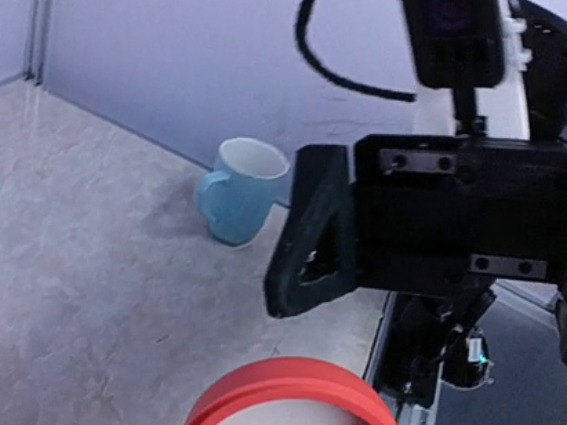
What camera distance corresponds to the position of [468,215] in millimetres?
188

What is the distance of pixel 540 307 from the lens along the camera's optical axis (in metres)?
0.698

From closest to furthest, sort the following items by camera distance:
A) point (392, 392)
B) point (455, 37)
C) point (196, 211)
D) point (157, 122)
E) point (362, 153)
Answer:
point (455, 37) → point (362, 153) → point (392, 392) → point (196, 211) → point (157, 122)

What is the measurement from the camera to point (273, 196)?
558 millimetres

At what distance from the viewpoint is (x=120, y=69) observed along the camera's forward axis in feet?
2.559

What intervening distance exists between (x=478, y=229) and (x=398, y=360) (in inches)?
14.24

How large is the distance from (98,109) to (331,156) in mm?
753

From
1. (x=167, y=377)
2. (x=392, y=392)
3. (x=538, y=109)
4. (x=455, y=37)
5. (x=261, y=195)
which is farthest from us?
(x=261, y=195)

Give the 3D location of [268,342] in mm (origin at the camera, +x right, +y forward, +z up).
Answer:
(-16, 494, -135)

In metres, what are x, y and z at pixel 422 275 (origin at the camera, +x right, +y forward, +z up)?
(0.060, 0.204, -0.027)

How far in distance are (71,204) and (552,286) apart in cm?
71.6

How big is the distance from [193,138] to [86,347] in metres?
0.454

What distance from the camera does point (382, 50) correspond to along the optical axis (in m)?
0.631

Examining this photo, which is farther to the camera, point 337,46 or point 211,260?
point 337,46

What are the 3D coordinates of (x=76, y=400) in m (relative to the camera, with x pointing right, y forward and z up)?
(-0.178, 0.371, -0.161)

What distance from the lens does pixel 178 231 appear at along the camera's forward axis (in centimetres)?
58.8

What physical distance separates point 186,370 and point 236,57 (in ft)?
1.530

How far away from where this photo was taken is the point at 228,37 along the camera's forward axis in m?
0.695

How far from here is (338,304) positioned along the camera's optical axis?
1.884 feet

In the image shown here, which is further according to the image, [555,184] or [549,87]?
[549,87]

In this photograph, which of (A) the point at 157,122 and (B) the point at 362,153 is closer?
(B) the point at 362,153

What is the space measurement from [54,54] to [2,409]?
2.259ft

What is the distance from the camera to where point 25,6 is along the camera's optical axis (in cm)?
72.2
